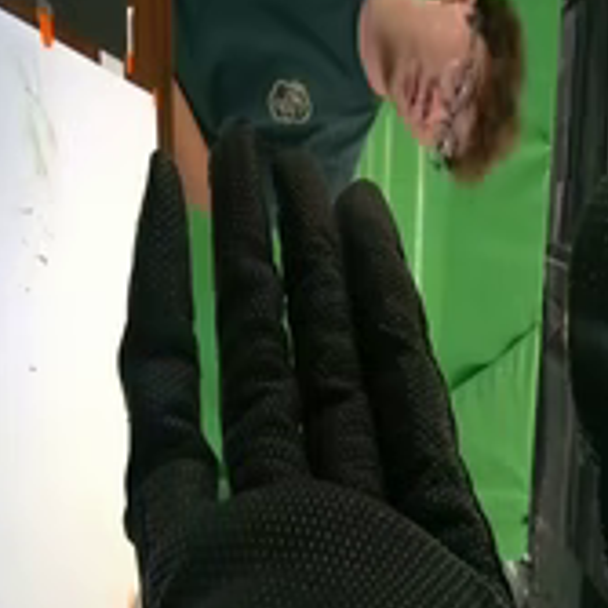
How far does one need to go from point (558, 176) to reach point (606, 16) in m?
0.608

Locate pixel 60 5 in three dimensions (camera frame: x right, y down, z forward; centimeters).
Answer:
(-17.3, -11.9, 29.1)

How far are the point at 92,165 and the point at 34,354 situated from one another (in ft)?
0.343

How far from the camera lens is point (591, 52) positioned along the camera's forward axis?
2292mm

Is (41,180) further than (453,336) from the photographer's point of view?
No

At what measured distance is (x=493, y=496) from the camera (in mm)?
1508

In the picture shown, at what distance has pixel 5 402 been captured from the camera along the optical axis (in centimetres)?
24.8

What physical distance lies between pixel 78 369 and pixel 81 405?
0.72 inches

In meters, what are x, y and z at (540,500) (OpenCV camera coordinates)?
(1.594, 0.746, 2.733)

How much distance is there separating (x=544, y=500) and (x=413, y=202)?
197.4 centimetres

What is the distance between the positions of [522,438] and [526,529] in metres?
0.194

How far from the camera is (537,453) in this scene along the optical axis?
2.766m

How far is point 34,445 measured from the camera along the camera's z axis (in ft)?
0.899

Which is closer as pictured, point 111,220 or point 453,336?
point 111,220

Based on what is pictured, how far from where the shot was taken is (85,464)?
0.335 metres

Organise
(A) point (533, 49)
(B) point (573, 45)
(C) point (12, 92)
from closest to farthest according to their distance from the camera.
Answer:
1. (C) point (12, 92)
2. (A) point (533, 49)
3. (B) point (573, 45)

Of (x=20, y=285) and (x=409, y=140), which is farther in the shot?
(x=409, y=140)

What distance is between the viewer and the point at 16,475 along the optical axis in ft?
0.844

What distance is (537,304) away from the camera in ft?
4.826

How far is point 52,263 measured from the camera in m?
0.288

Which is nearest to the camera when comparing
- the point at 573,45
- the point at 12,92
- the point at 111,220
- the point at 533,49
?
the point at 12,92

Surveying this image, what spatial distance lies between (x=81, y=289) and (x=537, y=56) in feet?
4.861

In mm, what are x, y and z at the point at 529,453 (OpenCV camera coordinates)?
(826, 308, 1486)
